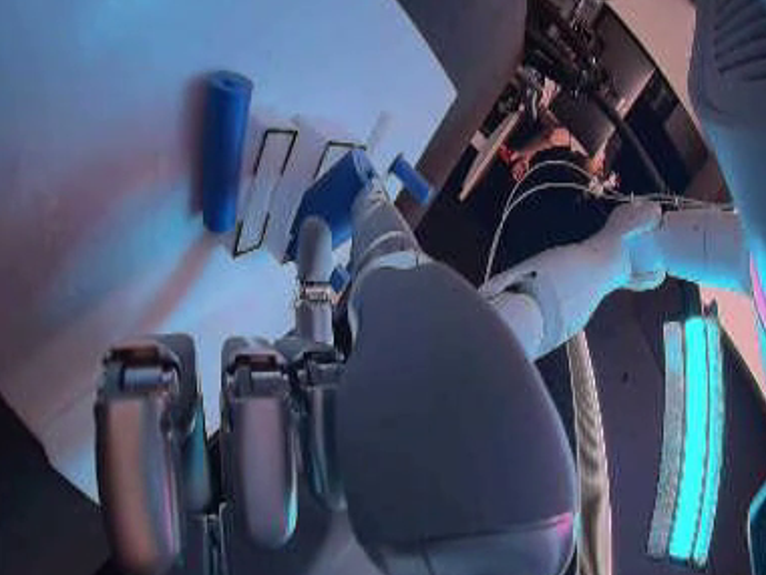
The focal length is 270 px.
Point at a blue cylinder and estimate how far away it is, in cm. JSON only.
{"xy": [228, 95], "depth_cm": 6.9}
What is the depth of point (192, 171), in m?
0.089
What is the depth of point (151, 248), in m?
0.092
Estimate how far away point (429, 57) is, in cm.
17.2
